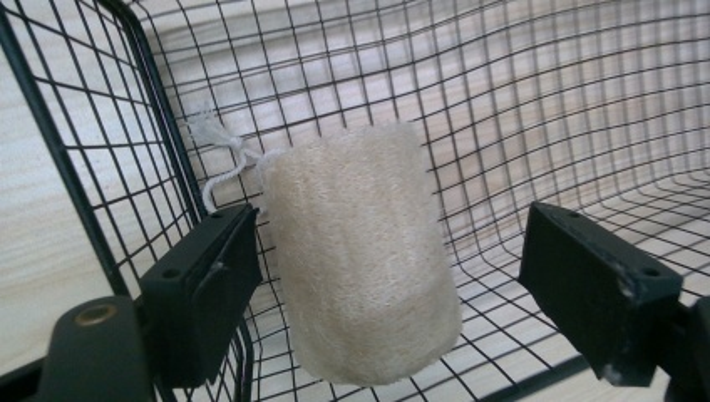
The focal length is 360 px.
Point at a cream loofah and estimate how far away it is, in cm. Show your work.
Pixel: (374, 312)
Opposite edges: (330, 140), (390, 380)
Span in pixels = √((390 - 330)² + (380 - 140)²) = 247 px
Actual span ≈ 7.7 cm
Depth = focal length · actual span / span in pixels = 360 · 7.7 / 247 = 11.2 cm
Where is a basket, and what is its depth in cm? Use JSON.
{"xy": [548, 91], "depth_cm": 18.9}
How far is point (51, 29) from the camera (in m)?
0.08
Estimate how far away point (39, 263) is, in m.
0.15
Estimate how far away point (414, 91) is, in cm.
17.2
